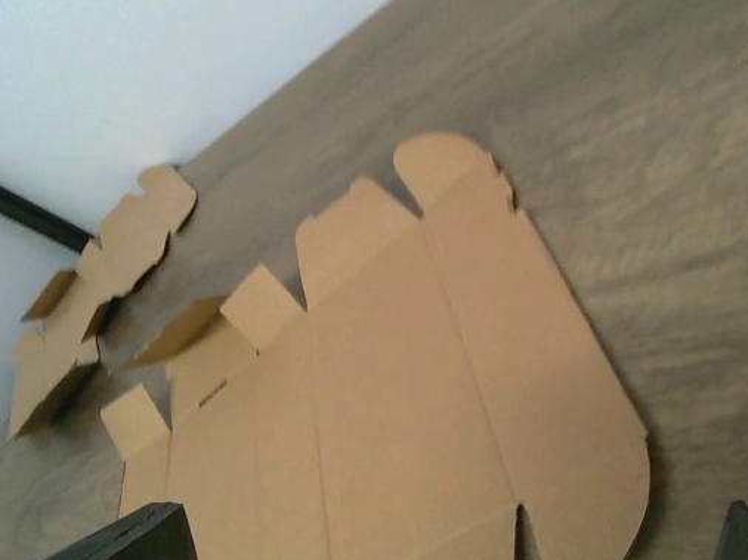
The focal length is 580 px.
depth of the paper box at (404, 448)
Reply in plain English. The distance from the camera to the paper box at (404, 448) is 24.9 centimetres.
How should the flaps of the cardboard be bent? gently, along the creases
Q: lateral offset of the paper box at (404, 448) from the end effector's fingertips. Reply in plain English. The left/right displacement of the paper box at (404, 448) relative to the tool tip is 2.2 centimetres to the left.
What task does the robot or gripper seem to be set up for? folding cardboard boxes
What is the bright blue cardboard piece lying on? The cardboard isn't bright blue; it's plain brown, and it lies on a wood-look surface.
